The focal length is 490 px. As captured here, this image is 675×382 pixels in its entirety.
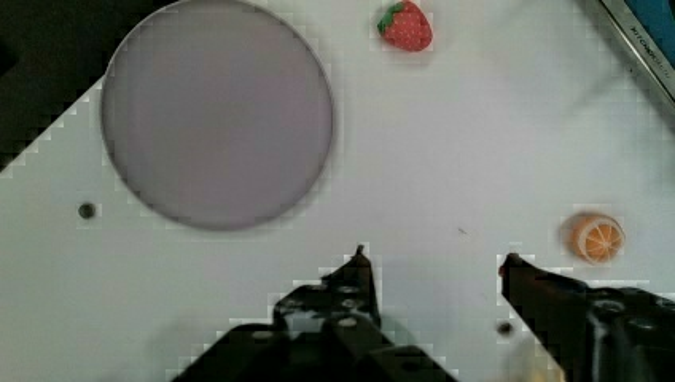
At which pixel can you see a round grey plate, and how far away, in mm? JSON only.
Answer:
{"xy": [217, 112], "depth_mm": 486}

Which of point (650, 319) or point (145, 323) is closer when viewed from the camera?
point (650, 319)

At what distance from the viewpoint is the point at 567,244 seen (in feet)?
1.723

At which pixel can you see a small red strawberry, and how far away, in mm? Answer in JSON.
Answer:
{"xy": [406, 26], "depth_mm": 514}

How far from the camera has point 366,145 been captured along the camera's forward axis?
524 mm

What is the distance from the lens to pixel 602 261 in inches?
20.30

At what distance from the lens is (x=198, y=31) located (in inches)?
18.74

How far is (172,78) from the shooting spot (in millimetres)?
478

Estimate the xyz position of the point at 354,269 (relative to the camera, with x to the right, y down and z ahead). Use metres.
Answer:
(0.003, 0.024, 0.143)

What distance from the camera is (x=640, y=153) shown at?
0.532 meters

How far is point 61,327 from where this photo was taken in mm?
509

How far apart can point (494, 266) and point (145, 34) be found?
419 millimetres

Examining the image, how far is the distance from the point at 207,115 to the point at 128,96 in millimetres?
76

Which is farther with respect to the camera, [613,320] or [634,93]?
[634,93]

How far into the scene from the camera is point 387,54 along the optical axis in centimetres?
52.7

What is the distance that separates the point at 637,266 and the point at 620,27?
0.848 feet

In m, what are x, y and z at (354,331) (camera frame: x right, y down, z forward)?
(0.002, 0.031, 0.105)

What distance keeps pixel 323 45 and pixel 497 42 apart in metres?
0.188
